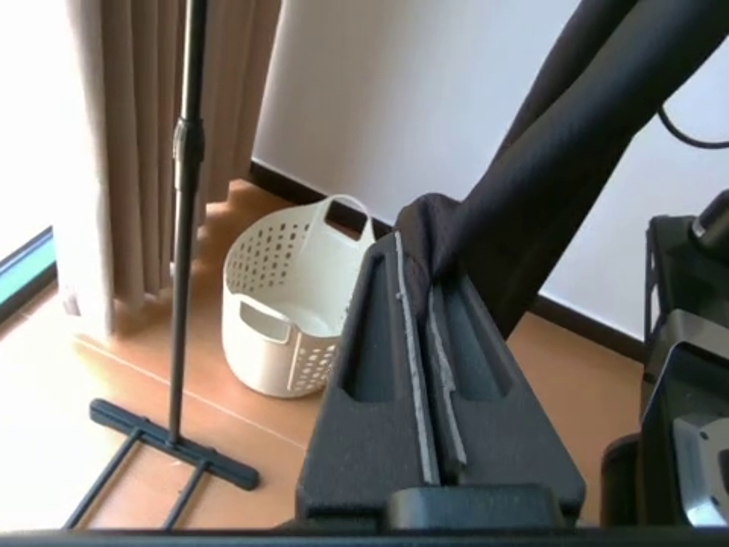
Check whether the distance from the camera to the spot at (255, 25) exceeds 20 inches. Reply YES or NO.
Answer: YES
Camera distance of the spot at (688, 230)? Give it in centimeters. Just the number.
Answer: 63.3
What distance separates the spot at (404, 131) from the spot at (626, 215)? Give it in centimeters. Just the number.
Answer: 71.1
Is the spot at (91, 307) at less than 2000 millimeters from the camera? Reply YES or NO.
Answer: YES
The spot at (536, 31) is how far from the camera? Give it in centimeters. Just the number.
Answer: 123.0
